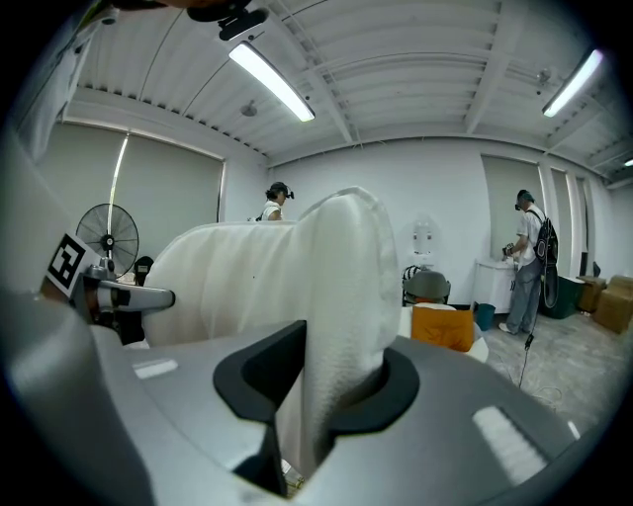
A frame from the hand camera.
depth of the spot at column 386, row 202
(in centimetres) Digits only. 214.3
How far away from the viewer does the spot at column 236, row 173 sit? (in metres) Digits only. 2.408
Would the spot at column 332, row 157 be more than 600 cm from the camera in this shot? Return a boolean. False
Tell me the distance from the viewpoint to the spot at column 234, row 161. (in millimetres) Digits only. 2315
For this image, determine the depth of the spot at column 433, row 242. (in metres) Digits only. 1.771
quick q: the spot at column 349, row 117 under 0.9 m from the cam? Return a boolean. False
